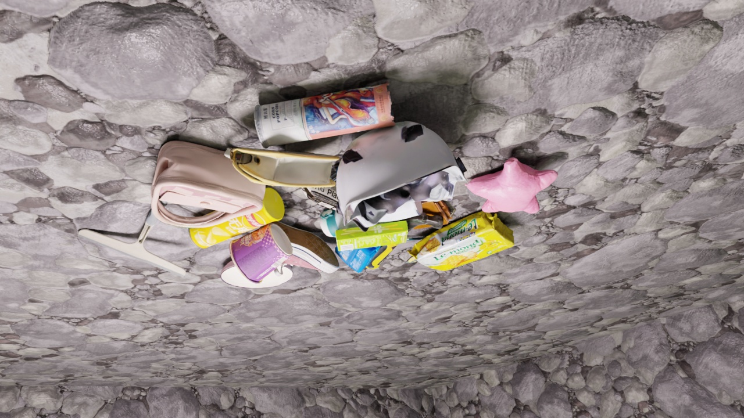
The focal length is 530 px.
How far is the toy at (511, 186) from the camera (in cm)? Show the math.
Edge pixels: (467, 182), (550, 184)
Physical size across the line of sight ≈ 17.5 cm
Size in the image = √((550 - 467)² + (184 - 182)²) = 83 px
Distance from the camera = focal length · physical size / size in the image = 530 · 17.5 / 83 = 111.7 cm
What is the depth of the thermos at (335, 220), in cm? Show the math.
Edge pixels: (320, 226), (415, 202)
Physical size across the line of sight ≈ 21.5 cm
Size in the image = √((415 - 320)² + (226 - 202)²) = 98 px
Distance from the camera = focal length · physical size / size in the image = 530 · 21.5 / 98 = 116.3 cm
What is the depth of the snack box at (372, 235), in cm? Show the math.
Edge pixels: (336, 240), (408, 231)
Physical size across the line of sight ≈ 16.0 cm
Size in the image = √((408 - 336)² + (240 - 231)²) = 73 px
Distance from the camera = focal length · physical size / size in the image = 530 · 16.0 / 73 = 116.2 cm
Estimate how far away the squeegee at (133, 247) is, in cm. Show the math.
Edge pixels: (77, 231), (185, 274)
Physical size across the line of sight ≈ 25.0 cm
Size in the image = √((185 - 77)² + (274 - 231)²) = 116 px
Distance from the camera = focal length · physical size / size in the image = 530 · 25.0 / 116 = 114.2 cm
